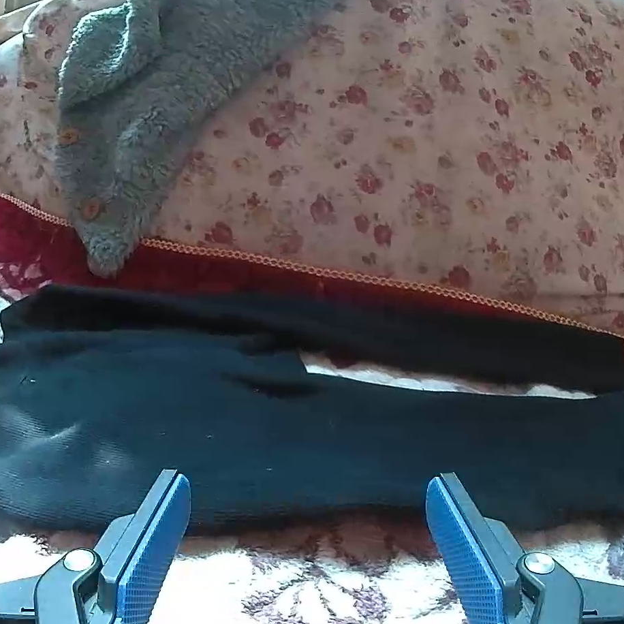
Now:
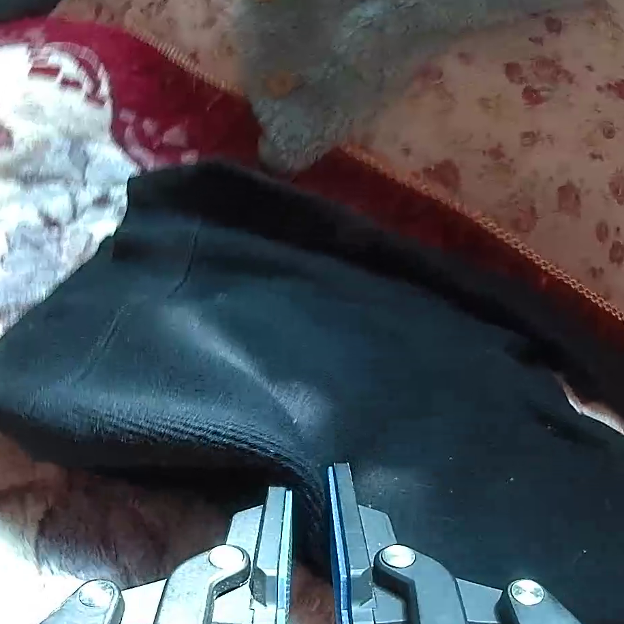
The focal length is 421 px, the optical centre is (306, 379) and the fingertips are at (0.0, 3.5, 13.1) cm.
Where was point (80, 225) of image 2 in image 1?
out of view
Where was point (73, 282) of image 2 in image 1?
out of view
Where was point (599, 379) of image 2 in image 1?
[364, 344]
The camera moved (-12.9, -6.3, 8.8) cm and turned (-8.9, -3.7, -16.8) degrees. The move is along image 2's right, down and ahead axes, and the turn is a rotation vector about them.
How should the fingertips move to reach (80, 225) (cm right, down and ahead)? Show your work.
Same point in image 1: out of view, so can't triangulate
Depth by eye ≈ 25.8 cm
Right of the camera ≈ -16.4 cm
Down from the camera ≈ -11.1 cm
From the fingertips = (right, down, depth) - fingertips = (-16.4, -11.1, 25.8) - (0.0, 3.5, 13.1) = (-16.4, -14.6, 12.7) cm
Would the fingertips close on that exact spot? no
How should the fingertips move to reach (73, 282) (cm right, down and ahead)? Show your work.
Same point in image 1: out of view, so can't triangulate
Depth by eye ≈ 19.3 cm
Right of the camera ≈ -12.3 cm
Down from the camera ≈ -5.1 cm
From the fingertips = (right, down, depth) - fingertips = (-12.3, -5.1, 19.3) - (0.0, 3.5, 13.1) = (-12.3, -8.6, 6.2) cm
Would the fingertips close on that exact spot? no
